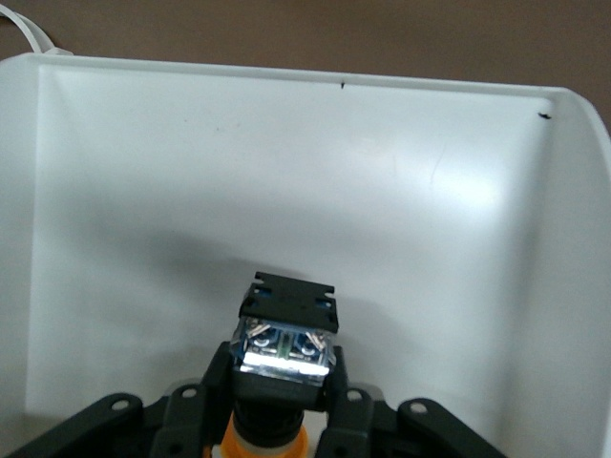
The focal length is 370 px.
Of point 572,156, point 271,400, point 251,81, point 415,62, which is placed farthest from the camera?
point 415,62

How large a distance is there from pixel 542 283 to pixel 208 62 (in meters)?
0.358

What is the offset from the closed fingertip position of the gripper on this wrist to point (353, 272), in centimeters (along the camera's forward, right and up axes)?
(1.3, 3.3, 4.0)

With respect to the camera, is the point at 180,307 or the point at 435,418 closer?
the point at 435,418

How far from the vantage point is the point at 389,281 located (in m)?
0.175

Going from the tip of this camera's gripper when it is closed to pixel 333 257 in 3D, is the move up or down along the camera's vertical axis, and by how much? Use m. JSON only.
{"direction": "up", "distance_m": 0.047}

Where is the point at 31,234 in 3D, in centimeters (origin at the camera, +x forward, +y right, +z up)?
(19.3, -14.5, -0.2)

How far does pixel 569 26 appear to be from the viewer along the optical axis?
0.343m

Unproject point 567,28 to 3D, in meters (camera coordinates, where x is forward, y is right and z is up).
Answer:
(0.343, 0.243, 0.190)

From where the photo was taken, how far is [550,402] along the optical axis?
0.484 ft

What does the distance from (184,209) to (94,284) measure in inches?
2.56

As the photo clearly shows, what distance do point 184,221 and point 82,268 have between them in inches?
2.47

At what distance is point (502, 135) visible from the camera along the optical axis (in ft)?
0.536

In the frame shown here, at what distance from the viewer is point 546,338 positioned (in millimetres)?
154

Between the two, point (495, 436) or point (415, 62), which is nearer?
point (495, 436)

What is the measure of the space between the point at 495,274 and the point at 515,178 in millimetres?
44

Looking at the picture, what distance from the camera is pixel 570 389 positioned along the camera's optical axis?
138 mm

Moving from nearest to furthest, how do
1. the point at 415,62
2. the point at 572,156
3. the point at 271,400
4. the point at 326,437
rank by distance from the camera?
the point at 326,437
the point at 271,400
the point at 572,156
the point at 415,62

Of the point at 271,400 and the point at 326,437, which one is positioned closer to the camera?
the point at 326,437

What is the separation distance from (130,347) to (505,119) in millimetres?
215

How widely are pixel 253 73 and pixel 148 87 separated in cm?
5.3

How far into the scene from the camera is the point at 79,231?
0.192 m

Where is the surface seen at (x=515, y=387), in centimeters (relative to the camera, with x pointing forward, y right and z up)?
(16.8, 9.5, -7.3)

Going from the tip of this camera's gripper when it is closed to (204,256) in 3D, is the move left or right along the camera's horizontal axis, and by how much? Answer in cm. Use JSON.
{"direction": "left", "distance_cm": 4.1}

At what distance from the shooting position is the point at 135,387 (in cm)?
19.5

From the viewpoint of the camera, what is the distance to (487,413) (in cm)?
17.4

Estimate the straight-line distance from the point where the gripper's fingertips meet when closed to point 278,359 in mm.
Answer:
41
